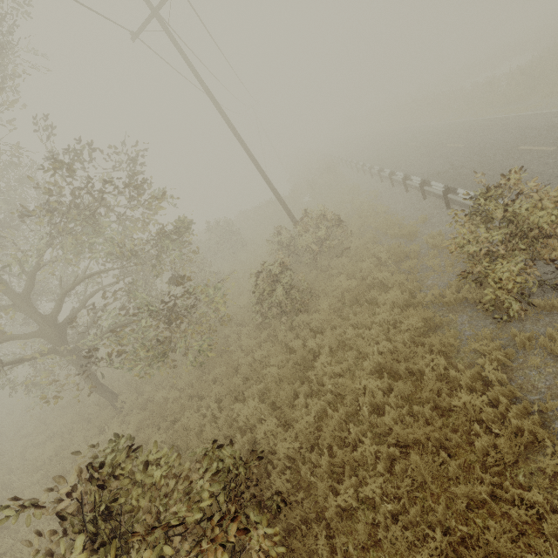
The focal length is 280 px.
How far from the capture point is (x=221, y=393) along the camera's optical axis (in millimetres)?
8578

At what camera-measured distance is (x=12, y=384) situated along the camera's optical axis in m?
11.7

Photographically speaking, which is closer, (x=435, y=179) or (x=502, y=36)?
(x=435, y=179)

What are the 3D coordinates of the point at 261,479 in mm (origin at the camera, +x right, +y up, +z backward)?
(-396, -4438, -6188)

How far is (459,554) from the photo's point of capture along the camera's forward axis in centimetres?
389

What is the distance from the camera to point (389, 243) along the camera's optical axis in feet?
37.8

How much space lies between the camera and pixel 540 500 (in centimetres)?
371

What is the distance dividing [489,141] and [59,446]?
23970 millimetres

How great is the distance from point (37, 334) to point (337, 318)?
10105 mm

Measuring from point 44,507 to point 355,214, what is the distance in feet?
53.3

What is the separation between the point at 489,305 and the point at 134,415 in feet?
37.6

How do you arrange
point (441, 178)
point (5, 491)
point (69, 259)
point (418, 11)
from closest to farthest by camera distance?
point (69, 259), point (5, 491), point (441, 178), point (418, 11)

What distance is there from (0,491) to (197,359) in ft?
30.8

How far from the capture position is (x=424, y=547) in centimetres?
368

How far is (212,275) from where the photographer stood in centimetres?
1666

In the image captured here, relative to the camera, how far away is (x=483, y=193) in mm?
5844

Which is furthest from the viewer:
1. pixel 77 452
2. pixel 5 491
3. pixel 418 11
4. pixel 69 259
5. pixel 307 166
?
pixel 418 11

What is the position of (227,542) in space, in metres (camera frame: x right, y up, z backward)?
(-0.61, -3.13, -3.31)

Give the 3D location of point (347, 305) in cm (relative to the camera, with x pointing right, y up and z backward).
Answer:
(240, -93, -980)

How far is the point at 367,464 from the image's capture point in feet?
17.7

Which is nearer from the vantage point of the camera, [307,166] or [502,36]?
[307,166]

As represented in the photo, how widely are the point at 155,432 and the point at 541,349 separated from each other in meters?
10.1
